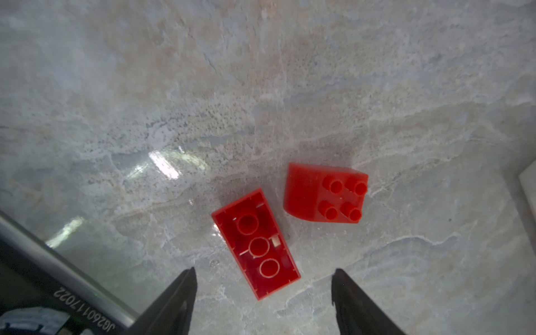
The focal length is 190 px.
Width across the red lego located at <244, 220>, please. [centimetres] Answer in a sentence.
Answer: A grasp on the red lego located at <244, 220> requires a jaw opening of about 3.2 cm.
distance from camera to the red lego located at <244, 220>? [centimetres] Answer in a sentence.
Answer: The camera is separated from the red lego located at <244, 220> by 11.3 cm.
